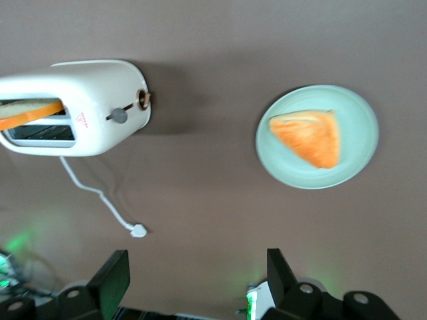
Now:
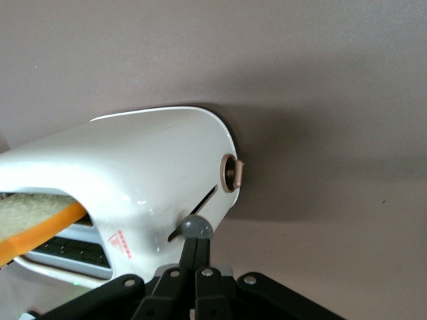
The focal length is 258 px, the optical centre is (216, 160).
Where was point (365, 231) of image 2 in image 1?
[217, 137]
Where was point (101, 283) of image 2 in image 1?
[67, 149]
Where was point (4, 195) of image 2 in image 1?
[2, 102]
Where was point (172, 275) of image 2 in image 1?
on the gripper
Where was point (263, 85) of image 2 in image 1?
[162, 52]
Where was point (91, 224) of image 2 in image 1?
[64, 113]
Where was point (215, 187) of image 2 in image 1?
[132, 104]
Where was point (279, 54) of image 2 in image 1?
[169, 35]
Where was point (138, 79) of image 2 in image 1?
[86, 40]
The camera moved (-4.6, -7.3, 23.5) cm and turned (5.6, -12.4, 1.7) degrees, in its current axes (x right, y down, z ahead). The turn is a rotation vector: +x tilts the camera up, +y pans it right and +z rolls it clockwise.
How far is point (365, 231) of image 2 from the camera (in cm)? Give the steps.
Match in image 1: (217, 137)
Lens distortion: small
Without the rotation = (217, 137) rotated by (-5.6, 12.4, -1.7) degrees = (273, 161)
Disparity in x = 273 − 365 = -92 px
Pixels from centre = 273 − 216 = 57 px
Depth = (focal length × move right − pixels from centre × move ahead) ÷ disparity = (258 × (-4.6) − 57 × 23.5) ÷ (-92) = (-1186.8 − 1339.5) ÷ (-92) = -2526.3 ÷ (-92) = 27.5 cm
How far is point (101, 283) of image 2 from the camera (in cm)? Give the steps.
Match in image 1: (67, 149)
Lens distortion: small
Without the rotation = (67, 149) rotated by (-5.6, 12.4, -1.7) degrees = (134, 177)
Disparity in y = 177 − 283 = -106 px
Pixels from centre = 177 − 160 = 17 px
Depth = (focal length × move down − pixels from centre × move ahead) ÷ disparity = (258 × (-7.3) − 17 × 23.5) ÷ (-106) = (-1883.4 − 399.5) ÷ (-106) = -2282.9 ÷ (-106) = 21.5 cm
